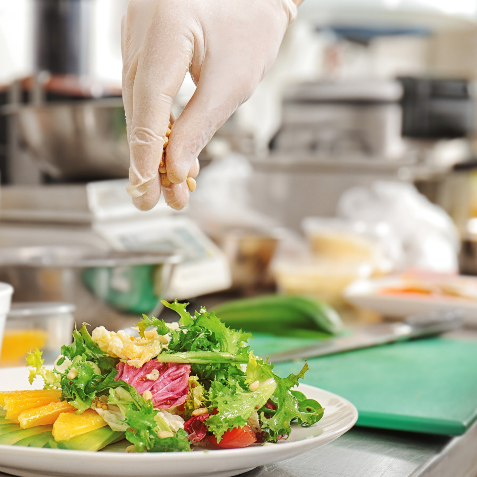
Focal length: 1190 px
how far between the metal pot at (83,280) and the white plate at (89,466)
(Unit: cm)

43.4 cm

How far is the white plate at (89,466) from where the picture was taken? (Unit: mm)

690 mm

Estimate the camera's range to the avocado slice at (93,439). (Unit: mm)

713 mm

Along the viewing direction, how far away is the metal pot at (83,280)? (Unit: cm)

111.0 cm

